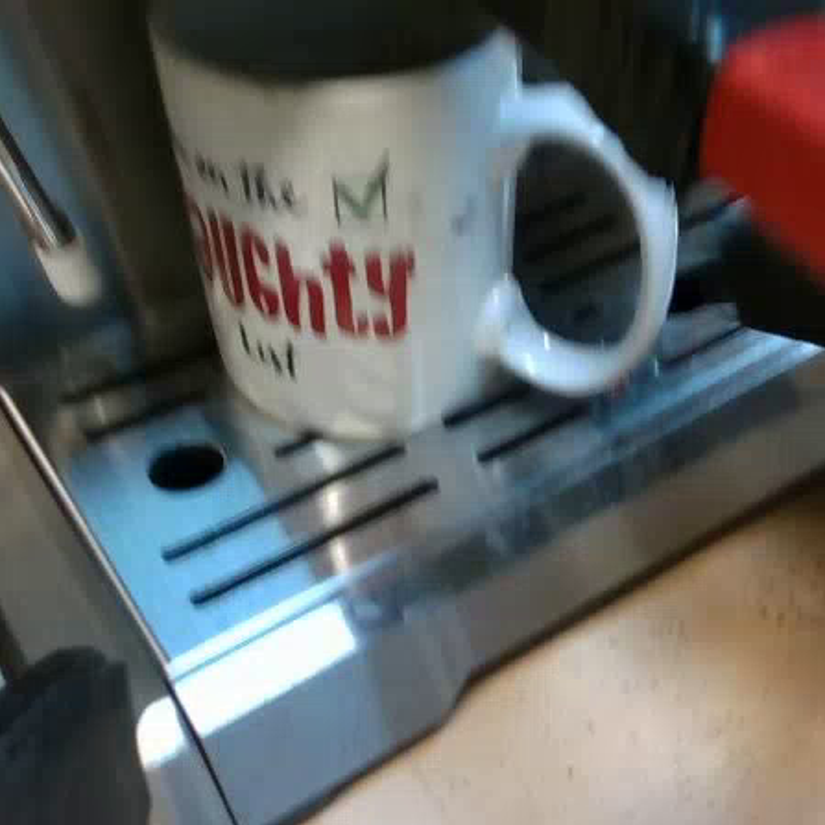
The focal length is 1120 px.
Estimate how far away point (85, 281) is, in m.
0.29
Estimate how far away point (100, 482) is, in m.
0.28
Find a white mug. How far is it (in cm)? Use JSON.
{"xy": [353, 213], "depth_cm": 23.7}
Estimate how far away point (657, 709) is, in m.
0.30
